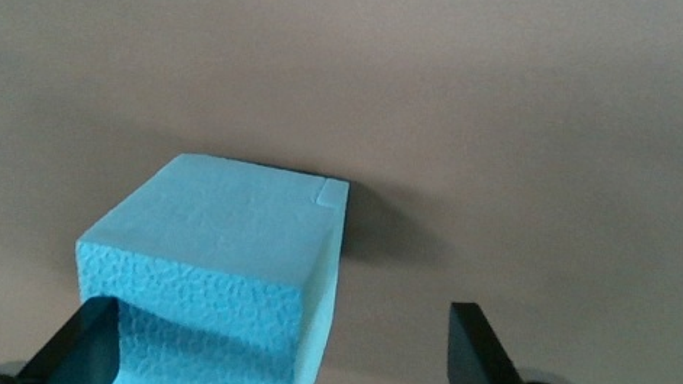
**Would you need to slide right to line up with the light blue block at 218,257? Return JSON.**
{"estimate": false}

